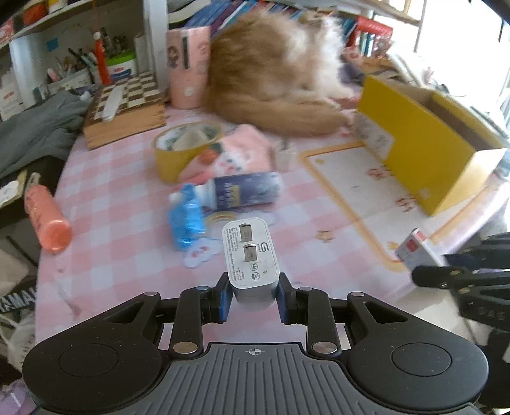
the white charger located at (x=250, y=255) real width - 2.5 cm
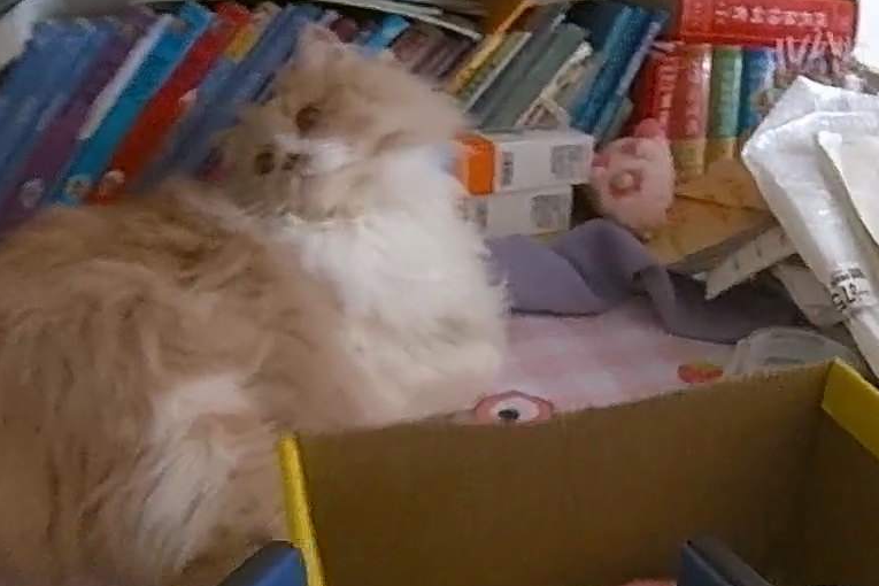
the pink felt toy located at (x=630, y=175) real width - 6.8 cm
